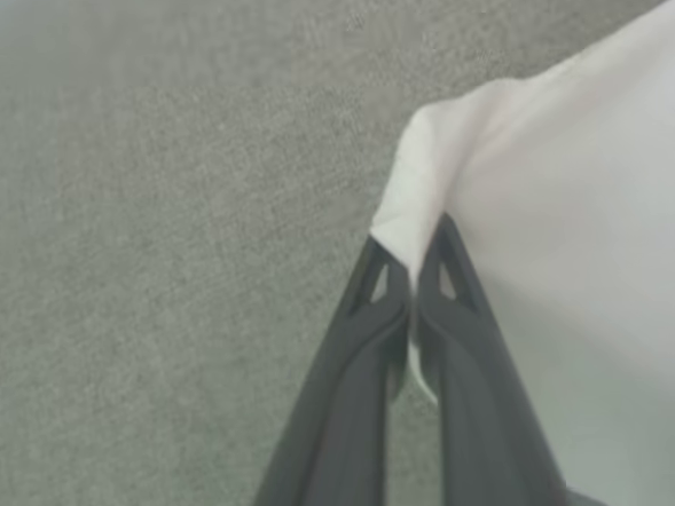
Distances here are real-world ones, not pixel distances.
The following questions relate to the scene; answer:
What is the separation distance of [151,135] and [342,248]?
85mm

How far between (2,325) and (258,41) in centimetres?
13.1

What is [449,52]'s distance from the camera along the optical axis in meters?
0.155

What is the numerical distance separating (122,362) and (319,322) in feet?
0.221

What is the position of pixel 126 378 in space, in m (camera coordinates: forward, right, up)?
(0.184, -0.062, -0.037)

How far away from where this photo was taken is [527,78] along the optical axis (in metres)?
0.143

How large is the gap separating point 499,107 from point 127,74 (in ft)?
0.462

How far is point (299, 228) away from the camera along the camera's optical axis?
166 millimetres

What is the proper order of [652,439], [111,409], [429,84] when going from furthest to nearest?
[111,409] → [429,84] → [652,439]

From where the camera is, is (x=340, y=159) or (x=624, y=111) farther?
(x=340, y=159)

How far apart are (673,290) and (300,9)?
14.3 centimetres

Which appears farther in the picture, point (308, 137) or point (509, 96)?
point (308, 137)

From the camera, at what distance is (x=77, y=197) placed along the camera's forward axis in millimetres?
209

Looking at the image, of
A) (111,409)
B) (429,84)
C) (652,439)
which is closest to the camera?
(652,439)

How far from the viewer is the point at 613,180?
5.20 inches

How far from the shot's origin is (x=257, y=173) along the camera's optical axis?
0.578 ft

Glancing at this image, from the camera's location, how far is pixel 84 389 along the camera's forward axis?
0.191 meters

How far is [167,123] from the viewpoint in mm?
197

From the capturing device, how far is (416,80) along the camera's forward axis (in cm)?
15.8

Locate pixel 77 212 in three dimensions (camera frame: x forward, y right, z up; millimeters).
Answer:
(207, -88, 15)

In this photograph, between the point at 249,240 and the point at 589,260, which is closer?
the point at 589,260

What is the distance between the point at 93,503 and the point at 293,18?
0.523 feet

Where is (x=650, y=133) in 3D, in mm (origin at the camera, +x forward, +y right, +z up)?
(130, 79, 30)
